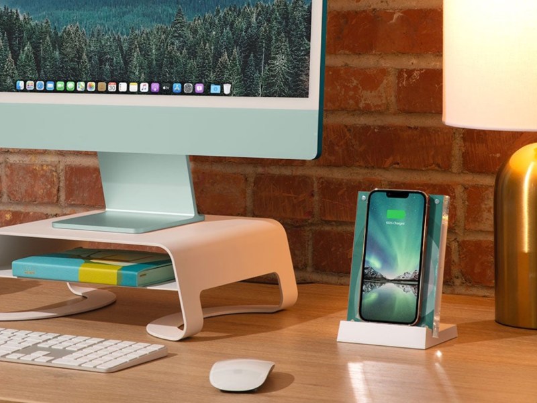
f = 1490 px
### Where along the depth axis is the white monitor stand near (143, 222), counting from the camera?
1.73m

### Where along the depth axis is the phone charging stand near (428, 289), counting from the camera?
1.60m

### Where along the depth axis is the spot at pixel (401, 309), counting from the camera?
1.60m

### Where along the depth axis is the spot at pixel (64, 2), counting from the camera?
1.78m

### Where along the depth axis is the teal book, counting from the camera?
1.64m

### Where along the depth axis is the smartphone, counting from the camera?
1.62m

